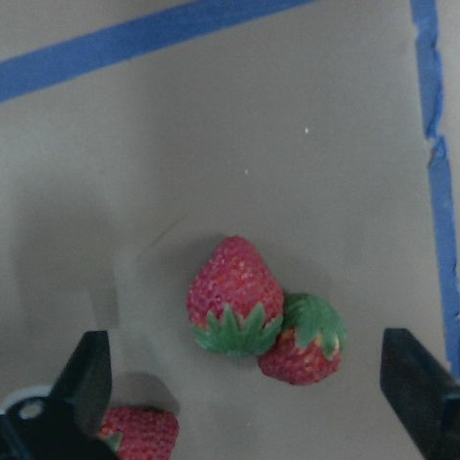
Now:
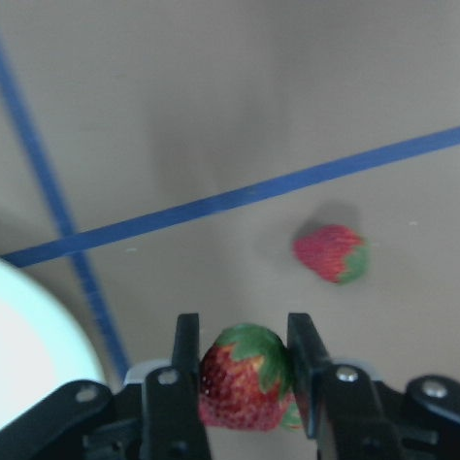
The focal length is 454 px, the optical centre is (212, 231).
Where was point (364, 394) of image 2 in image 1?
on the gripper
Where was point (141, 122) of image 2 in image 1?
out of view
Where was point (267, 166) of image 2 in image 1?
[14, 22]
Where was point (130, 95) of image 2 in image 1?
out of view
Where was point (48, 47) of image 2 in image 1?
out of view
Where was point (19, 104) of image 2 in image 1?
out of view
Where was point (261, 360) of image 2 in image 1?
moved
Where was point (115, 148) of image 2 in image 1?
out of view
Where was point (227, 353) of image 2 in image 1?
moved
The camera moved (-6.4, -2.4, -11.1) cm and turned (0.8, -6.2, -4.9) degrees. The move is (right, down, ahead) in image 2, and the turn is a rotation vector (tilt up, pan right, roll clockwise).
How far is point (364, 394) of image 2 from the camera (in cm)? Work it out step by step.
Match in image 1: it moves with the camera, so can't triangulate
Estimated depth ≈ 10.3 cm
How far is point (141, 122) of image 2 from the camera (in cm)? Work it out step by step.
Match in image 1: out of view, so can't triangulate
Estimated depth ≈ 22.5 cm
